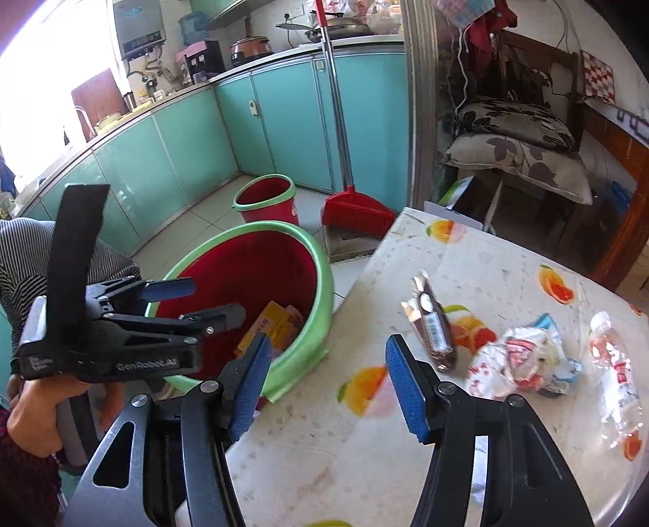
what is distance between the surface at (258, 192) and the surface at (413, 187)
Approximately 64.2 cm
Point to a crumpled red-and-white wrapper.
(515, 361)
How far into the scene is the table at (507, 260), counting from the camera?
Approximately 27.6 cm
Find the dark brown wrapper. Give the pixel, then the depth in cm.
(434, 324), 19.8 cm
